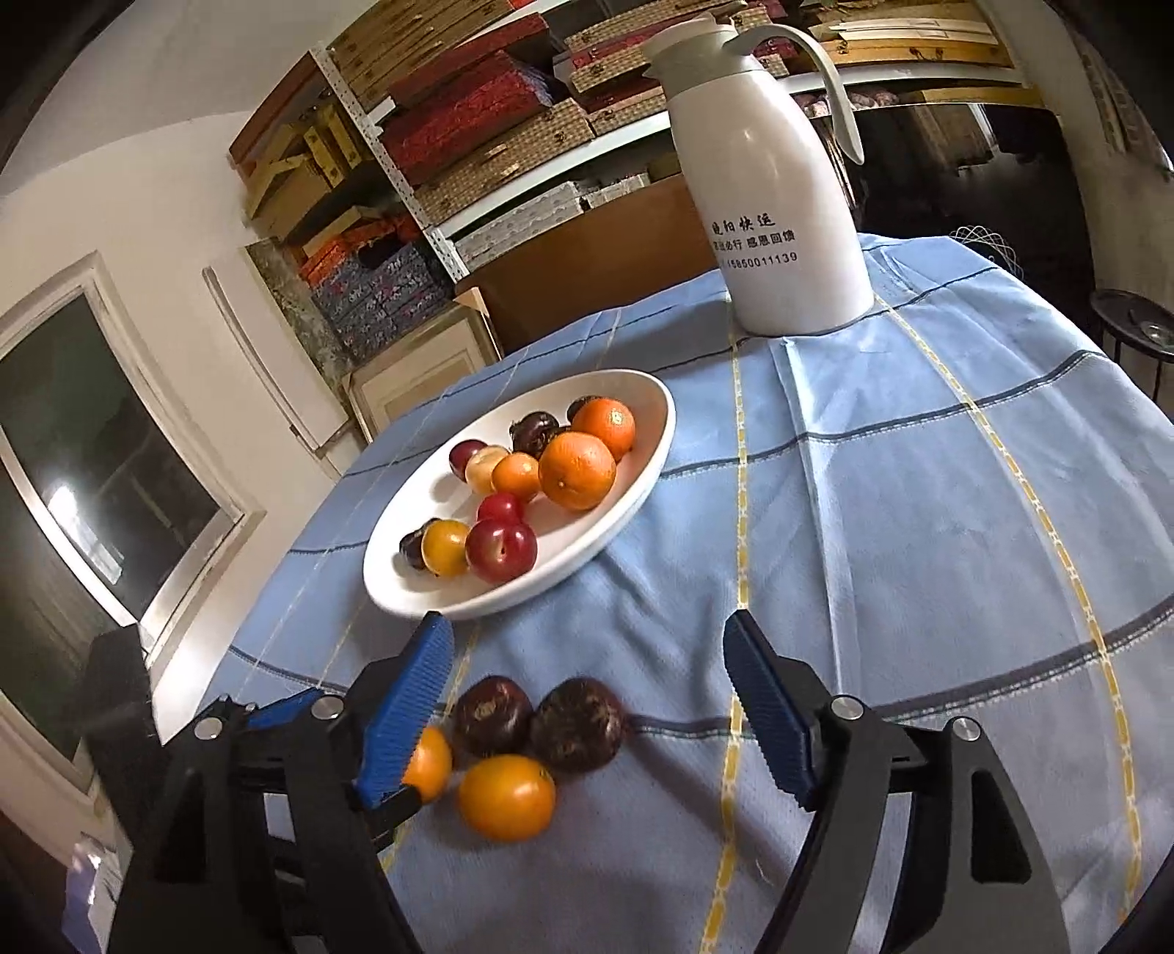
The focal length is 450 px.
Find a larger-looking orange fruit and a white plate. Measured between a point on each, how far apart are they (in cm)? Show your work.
Larger-looking orange fruit: pixel (577, 468), depth: about 25.9 cm
White plate: pixel (409, 588), depth: about 29.9 cm
Offset in the image plane: about 14.4 cm
Depth offset = 29.9 - 25.9 = 4.0 cm
Straight-line distance = sqrt(offset in the image plane^2 + depth offset^2) = sqrt(14.4^2 + 4.0^2) = 14.9 cm
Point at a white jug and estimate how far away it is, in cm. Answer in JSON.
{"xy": [756, 166], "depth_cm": 26.2}
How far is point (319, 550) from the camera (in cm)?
49.0
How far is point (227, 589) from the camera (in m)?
1.000
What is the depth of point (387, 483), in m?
0.540
